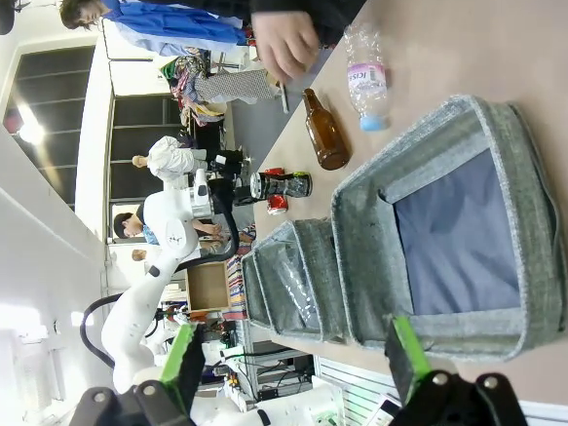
Prompt: 600 cm: is pixel x=48, y=315 farther than that from the camera? Return a boolean.
Response: false

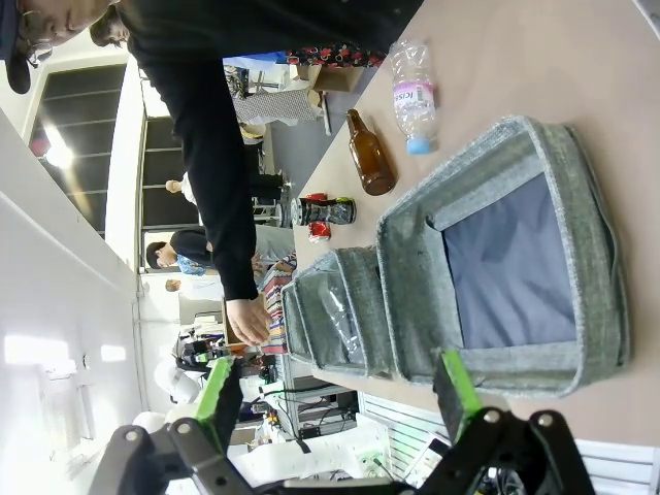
Prompt: 170 cm: is pixel x=85, y=367 farther than that from the camera? Return a boolean.
Response: true

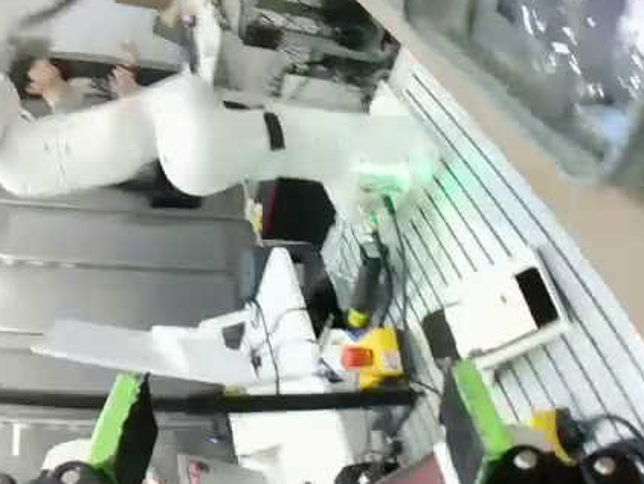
Prompt: 90 cm: is pixel x=415, y=19 farther than that from the camera? Return a boolean.
Response: false

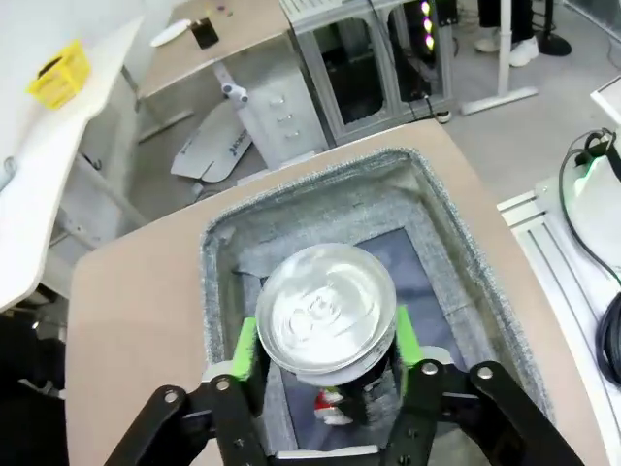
Prompt: 400 cm: is pixel x=354, y=49 farther than that from the camera? Return a boolean.
Response: false

